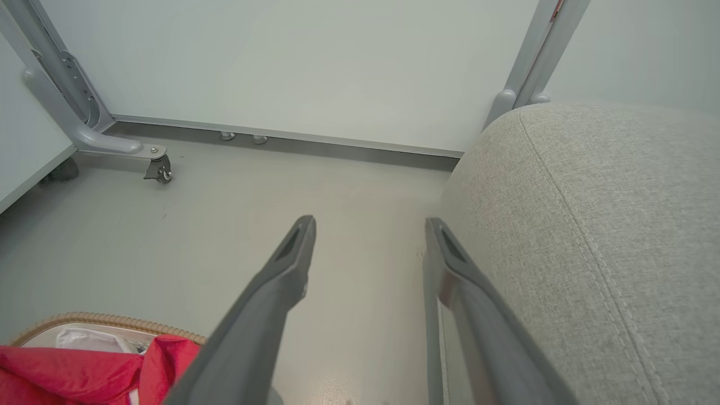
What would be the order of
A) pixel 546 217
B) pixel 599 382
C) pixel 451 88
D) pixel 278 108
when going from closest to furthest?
1. pixel 599 382
2. pixel 546 217
3. pixel 451 88
4. pixel 278 108

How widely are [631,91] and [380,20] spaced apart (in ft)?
1.66

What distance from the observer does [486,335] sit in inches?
2.49

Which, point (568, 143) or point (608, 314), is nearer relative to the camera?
point (608, 314)

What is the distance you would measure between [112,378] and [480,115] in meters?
0.71

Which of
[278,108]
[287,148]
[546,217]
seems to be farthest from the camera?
[287,148]

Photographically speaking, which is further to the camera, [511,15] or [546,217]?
[511,15]

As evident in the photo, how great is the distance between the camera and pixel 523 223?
223mm

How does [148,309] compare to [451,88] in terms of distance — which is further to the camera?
[451,88]

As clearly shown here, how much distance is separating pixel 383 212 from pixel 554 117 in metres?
0.39

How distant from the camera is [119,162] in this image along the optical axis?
27.26 inches

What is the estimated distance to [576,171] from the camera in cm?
21.8

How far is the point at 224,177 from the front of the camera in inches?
26.42

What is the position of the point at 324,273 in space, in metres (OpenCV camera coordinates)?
(-0.062, 0.132, 0.514)

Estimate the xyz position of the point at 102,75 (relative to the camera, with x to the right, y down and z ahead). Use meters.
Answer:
(-0.595, -0.296, 0.613)

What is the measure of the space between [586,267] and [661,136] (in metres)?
0.16

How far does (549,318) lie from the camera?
0.17 meters

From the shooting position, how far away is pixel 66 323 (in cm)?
29.8

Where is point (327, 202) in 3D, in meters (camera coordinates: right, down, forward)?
(-0.070, 0.002, 0.632)

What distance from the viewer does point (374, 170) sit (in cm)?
71.6

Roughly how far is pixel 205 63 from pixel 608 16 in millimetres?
752

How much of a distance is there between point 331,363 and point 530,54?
63.0 cm

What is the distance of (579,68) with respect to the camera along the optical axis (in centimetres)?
49.9
